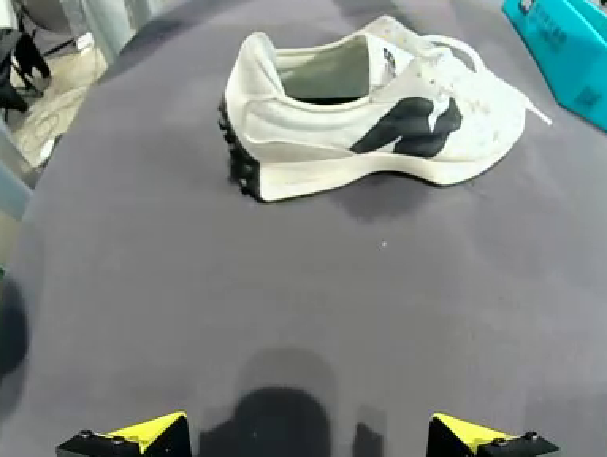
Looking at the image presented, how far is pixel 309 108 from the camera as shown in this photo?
0.672 feet

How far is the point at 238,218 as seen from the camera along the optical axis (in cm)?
26.3

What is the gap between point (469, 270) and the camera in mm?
249

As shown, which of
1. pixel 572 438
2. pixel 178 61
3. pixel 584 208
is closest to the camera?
pixel 572 438

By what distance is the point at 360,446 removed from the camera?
0.19m

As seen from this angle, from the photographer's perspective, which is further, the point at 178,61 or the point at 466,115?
the point at 178,61

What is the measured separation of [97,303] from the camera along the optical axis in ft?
0.75

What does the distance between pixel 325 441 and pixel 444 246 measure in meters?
0.18

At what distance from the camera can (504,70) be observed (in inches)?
15.51

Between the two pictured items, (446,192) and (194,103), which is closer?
(446,192)

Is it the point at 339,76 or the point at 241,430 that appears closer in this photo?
the point at 241,430

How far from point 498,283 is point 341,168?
0.16 meters

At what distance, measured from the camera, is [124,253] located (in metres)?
0.25

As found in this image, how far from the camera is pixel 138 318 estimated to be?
0.736ft

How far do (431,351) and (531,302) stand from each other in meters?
0.11

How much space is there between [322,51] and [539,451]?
0.26 meters

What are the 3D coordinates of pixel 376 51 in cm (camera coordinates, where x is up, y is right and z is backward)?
(12.3, 4.7, -20.1)

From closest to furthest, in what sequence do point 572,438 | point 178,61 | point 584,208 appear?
point 572,438
point 584,208
point 178,61

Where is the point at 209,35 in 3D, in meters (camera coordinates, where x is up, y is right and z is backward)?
(0.270, -0.124, -0.390)

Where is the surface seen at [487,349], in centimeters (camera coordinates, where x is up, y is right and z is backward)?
(-8.9, 14.5, -22.0)

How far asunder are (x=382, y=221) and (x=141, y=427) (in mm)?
229

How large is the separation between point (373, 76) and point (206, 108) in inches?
7.30

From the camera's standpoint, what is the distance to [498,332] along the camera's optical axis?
0.23m
